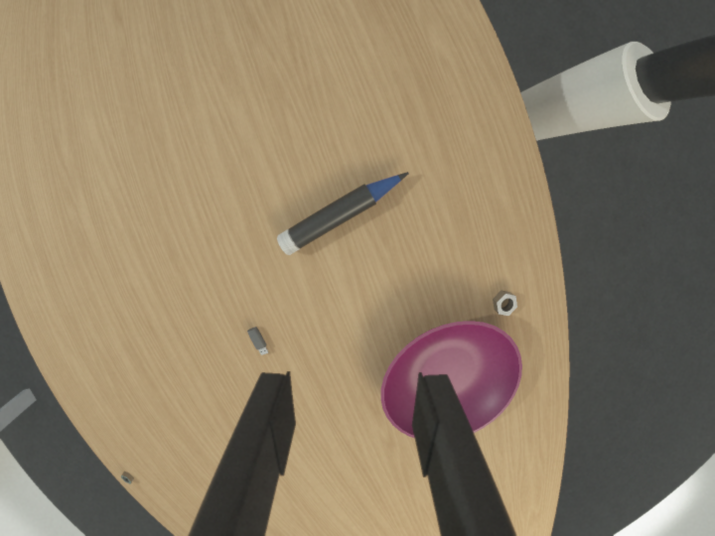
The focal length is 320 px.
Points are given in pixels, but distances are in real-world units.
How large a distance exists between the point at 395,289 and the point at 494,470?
290 millimetres

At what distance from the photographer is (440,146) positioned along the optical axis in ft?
0.773

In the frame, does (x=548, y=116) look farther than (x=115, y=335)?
Yes

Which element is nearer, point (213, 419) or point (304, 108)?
point (304, 108)

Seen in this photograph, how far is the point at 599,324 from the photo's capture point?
1219 mm

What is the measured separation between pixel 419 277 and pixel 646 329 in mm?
1870

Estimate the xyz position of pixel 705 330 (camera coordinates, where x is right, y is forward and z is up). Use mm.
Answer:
(2501, 1281, -446)

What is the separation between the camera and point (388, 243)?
0.836ft

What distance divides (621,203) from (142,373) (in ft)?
5.500

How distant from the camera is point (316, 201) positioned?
246 millimetres

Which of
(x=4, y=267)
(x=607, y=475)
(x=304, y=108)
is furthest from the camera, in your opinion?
(x=607, y=475)

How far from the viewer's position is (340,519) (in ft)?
1.144

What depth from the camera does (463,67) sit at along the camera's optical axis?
0.716ft

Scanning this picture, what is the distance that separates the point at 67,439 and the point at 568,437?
341.3 centimetres

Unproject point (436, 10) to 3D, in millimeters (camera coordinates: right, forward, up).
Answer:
(67, 204, 219)

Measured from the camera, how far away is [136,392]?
29.4 cm

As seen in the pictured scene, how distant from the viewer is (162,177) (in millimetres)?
237
